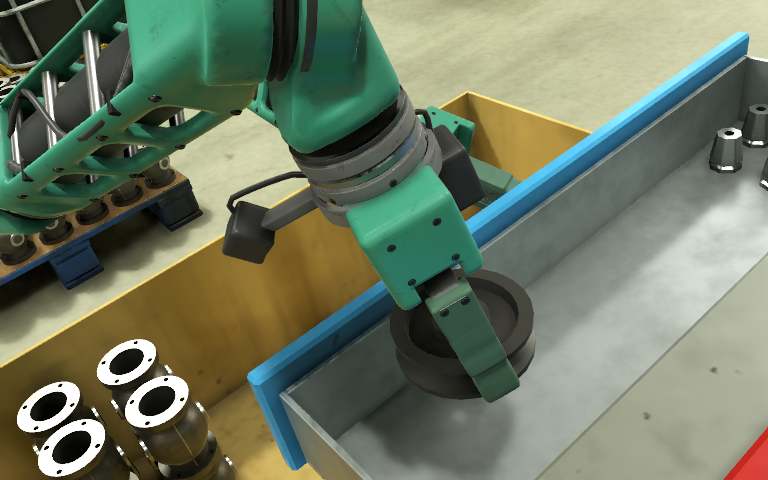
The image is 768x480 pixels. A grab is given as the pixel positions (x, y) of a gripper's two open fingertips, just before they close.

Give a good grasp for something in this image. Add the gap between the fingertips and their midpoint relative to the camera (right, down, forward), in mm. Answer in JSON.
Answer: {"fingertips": [[709, 176], [747, 144]], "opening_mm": 73, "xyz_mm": [367, -85, 749]}

